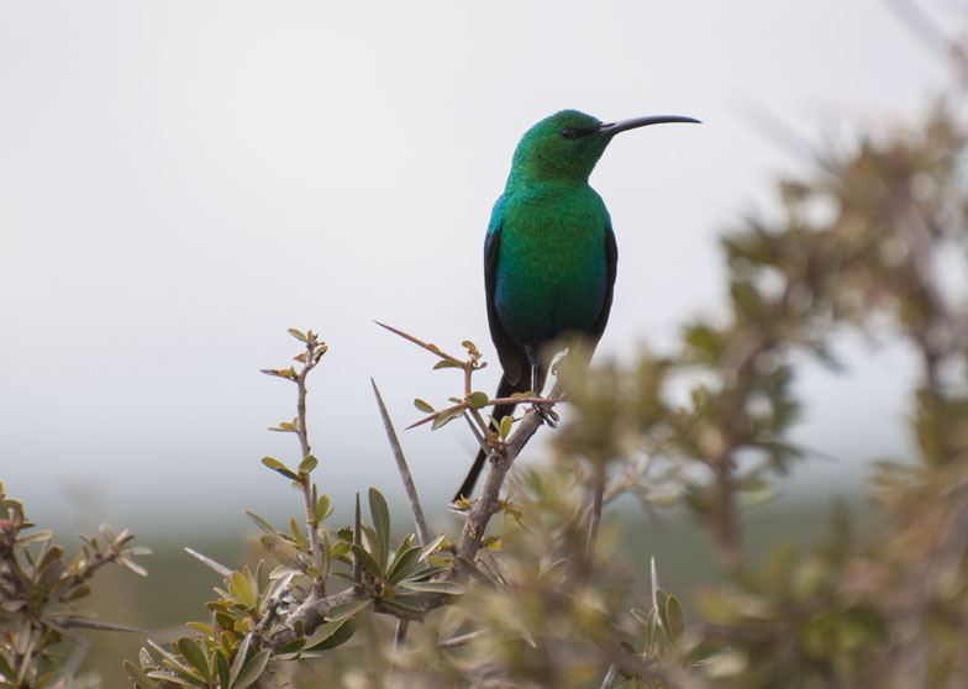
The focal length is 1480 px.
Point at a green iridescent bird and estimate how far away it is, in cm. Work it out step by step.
Pixel: (551, 254)
Endpoints: (469, 495), (584, 114)
Size in pixels = sqrt((584 - 469)**2 + (495 - 114)**2) = 398 px
Real size ~ 13.0 cm
Depth = focal length * real size / size in pixels = 1480 * 13.0 / 398 = 48.3 cm
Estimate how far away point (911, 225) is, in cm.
21.5
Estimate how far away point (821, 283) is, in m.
0.216
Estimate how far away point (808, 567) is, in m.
0.213
